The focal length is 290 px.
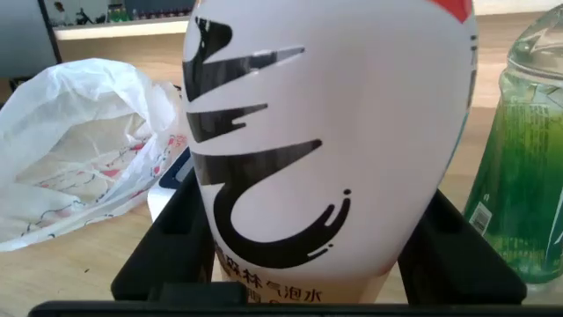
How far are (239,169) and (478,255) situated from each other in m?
0.064

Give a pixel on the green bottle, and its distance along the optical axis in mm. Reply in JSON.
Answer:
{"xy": [519, 158], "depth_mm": 170}

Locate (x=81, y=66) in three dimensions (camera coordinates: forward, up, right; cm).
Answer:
(47.3, 15.4, -32.4)

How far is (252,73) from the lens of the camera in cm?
5.8

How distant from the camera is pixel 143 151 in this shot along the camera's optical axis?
39.0 cm

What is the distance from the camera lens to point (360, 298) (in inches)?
3.33

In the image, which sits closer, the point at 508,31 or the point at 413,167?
the point at 413,167

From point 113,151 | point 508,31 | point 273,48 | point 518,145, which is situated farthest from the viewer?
point 113,151

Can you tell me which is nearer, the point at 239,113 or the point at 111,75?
the point at 239,113

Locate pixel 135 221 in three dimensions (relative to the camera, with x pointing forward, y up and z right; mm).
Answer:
(338, -71, -167)

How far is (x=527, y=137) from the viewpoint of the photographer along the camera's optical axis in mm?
163

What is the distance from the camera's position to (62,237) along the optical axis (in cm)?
32.8

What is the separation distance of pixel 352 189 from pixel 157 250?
52 millimetres

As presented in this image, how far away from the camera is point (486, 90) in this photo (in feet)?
1.525

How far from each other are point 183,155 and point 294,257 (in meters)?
0.275

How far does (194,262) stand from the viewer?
75 millimetres

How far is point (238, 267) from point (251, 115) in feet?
0.146

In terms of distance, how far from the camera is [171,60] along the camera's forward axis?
2.210 ft
